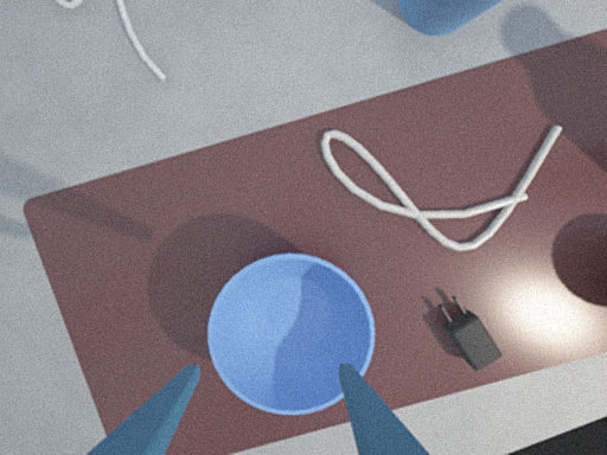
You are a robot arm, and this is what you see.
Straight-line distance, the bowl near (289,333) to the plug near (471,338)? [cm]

Approx. 14.0 centimetres.

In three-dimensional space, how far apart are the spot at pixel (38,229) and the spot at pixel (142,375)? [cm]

Approx. 14.4 centimetres.

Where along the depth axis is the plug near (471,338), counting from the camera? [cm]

Approx. 26.9 centimetres.

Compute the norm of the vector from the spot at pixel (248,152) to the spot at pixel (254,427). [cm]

Approx. 22.9 centimetres.

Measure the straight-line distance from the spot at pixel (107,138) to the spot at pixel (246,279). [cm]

Approx. 15.4 centimetres.

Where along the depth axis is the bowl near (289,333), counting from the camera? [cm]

Approx. 28.5 centimetres.

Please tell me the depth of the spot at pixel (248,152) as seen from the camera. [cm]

Approx. 27.4 centimetres.

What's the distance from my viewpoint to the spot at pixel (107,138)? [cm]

Approx. 27.3 centimetres.

